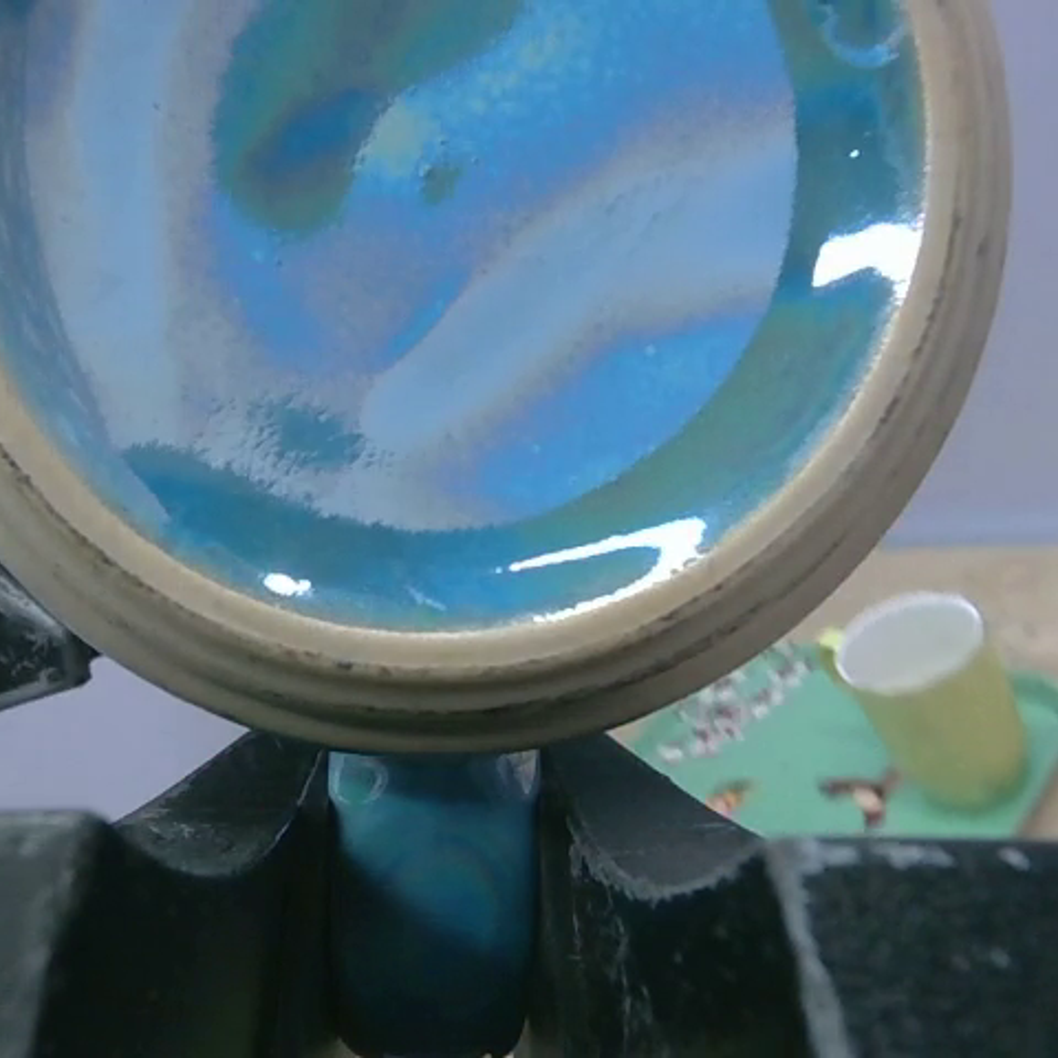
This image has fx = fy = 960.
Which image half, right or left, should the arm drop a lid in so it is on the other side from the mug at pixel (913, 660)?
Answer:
Left
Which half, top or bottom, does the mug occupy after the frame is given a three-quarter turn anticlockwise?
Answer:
Bottom
